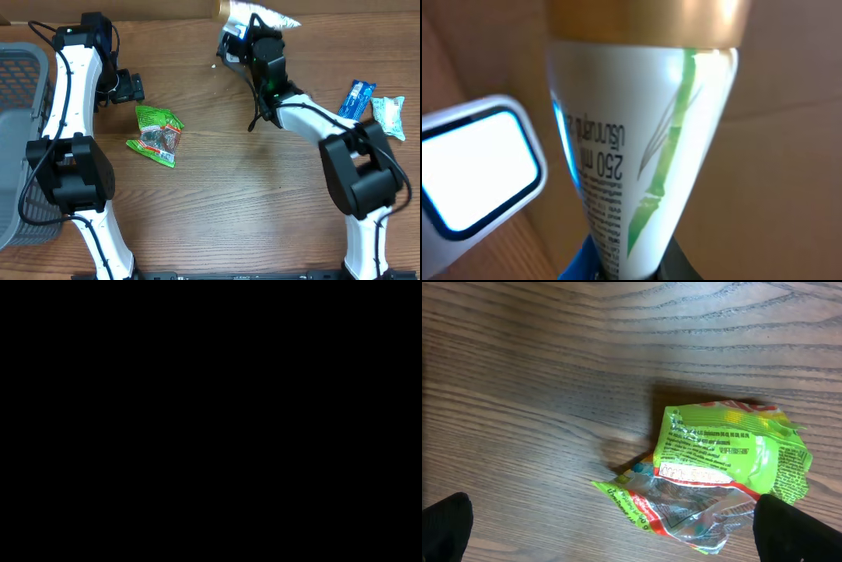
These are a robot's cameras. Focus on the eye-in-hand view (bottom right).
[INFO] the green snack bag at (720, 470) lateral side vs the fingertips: right
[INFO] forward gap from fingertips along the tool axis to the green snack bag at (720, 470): 6.6 centimetres
